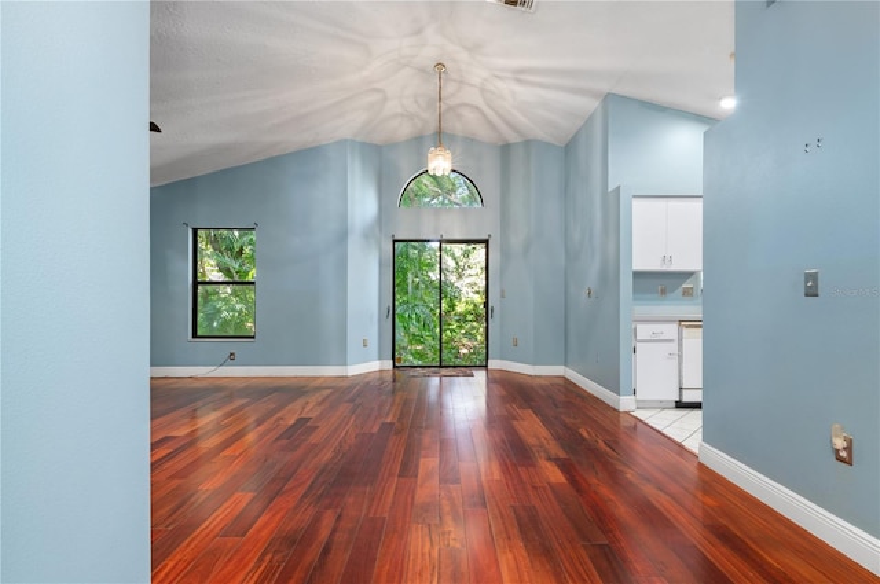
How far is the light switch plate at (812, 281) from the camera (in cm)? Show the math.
Opposite edges: (811, 270), (811, 297)
Real size ≈ 12.1 cm
Size in the image = 297 - 270 = 27 px
Focal length ≈ 430 px
Depth = focal length * real size / size in the image = 430 * 12.1 / 27 = 192.7 cm
